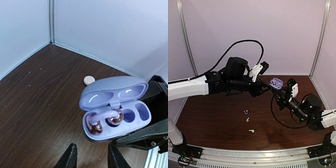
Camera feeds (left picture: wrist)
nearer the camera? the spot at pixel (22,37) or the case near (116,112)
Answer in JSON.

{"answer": "case near (116,112)"}

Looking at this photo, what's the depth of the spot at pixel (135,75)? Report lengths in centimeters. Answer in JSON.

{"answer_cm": 64.4}

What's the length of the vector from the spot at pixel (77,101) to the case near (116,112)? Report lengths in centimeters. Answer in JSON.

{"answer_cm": 37.0}

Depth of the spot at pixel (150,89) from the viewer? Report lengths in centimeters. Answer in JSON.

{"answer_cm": 12.0}

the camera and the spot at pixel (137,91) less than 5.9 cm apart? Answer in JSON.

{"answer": false}

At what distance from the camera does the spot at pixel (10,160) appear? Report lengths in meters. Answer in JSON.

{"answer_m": 0.272}

